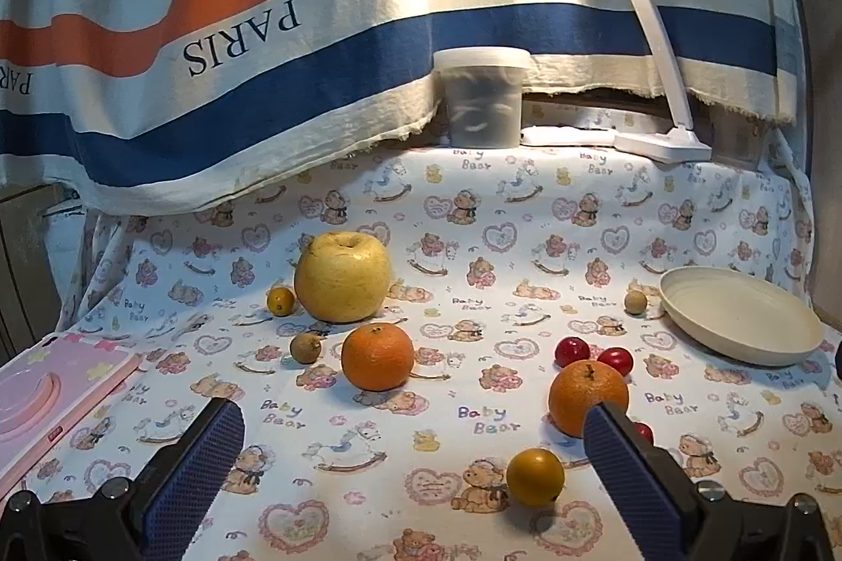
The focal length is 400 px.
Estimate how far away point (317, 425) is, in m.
0.24
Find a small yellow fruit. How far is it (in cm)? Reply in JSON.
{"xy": [534, 472], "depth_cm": 16.6}
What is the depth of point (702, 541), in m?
0.04
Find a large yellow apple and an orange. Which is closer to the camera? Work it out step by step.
Large yellow apple: at (344, 269), depth ≈ 33.6 cm
Orange: at (377, 357), depth ≈ 25.6 cm
Comparison: 25.6 < 33.6
Answer: orange
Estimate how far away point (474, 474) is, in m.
0.20
